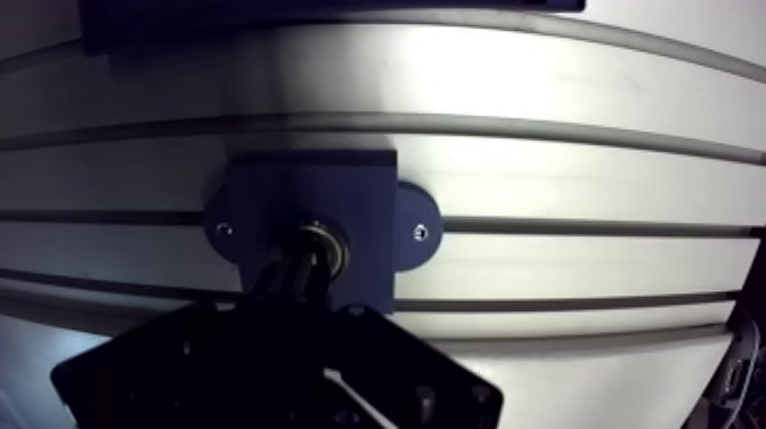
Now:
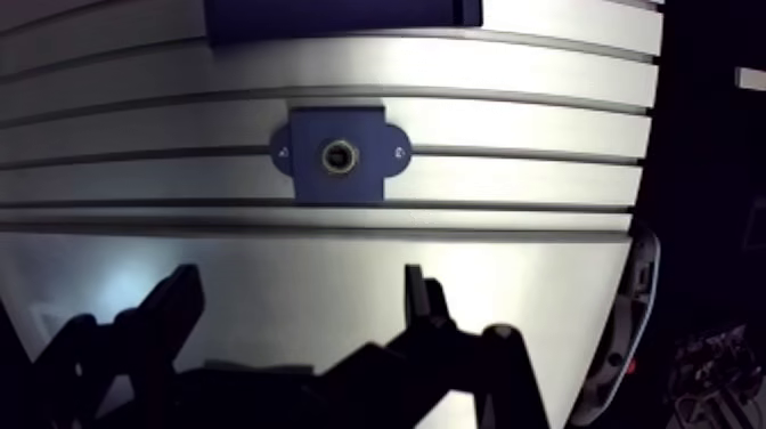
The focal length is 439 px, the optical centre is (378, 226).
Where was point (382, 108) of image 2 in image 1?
[391, 155]
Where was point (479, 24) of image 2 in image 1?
[577, 7]
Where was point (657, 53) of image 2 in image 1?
out of view
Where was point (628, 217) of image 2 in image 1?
[730, 305]
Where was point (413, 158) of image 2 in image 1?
[444, 238]
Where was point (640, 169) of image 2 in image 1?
[756, 242]
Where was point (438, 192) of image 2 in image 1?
[478, 288]
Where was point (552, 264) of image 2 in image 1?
[629, 376]
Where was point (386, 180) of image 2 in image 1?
[398, 274]
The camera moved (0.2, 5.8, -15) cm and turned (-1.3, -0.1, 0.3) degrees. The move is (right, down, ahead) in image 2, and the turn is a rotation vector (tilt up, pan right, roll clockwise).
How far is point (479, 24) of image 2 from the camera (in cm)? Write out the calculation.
Match in image 1: (577, 7)
Lens distortion: too large to triangulate
Depth by eye: about 29.0 cm
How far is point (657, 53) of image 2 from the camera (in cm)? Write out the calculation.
Match in image 1: out of view, so can't triangulate
Depth by eye: about 31.4 cm
